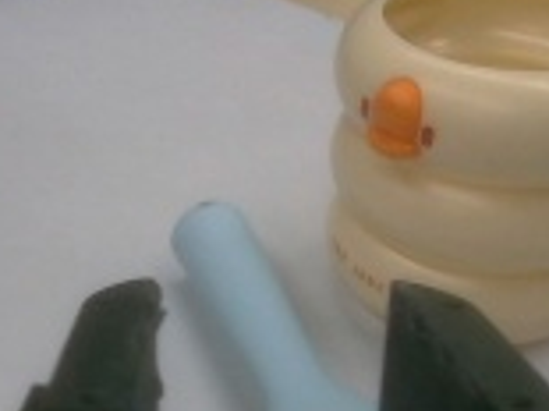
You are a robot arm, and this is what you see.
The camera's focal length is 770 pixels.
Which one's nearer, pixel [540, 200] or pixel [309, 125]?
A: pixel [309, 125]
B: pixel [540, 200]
B
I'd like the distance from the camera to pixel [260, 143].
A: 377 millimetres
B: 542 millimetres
A
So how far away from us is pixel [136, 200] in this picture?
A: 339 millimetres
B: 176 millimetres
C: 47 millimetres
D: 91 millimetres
A
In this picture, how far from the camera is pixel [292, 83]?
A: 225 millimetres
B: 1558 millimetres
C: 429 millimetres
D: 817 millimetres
C
